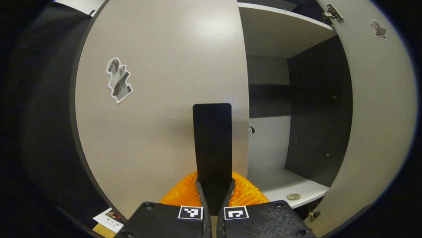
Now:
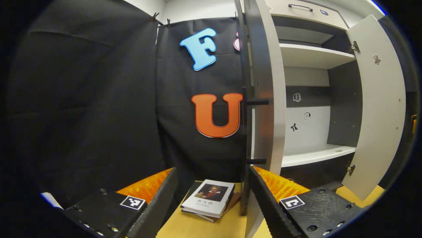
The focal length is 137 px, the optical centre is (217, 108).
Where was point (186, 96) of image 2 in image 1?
hidden
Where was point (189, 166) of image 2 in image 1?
hidden
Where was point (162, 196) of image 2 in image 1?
on the gripper
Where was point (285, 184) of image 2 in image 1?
on the gripper
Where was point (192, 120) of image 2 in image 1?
hidden
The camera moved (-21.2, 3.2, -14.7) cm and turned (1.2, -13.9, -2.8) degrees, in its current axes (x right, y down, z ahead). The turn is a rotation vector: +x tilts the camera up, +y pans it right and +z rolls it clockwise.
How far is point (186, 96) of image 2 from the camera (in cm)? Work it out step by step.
In image 1: hidden, so can't triangulate
Depth by eye ≈ 83.8 cm
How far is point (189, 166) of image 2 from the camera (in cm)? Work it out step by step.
In image 1: hidden, so can't triangulate
Depth by eye ≈ 84.2 cm
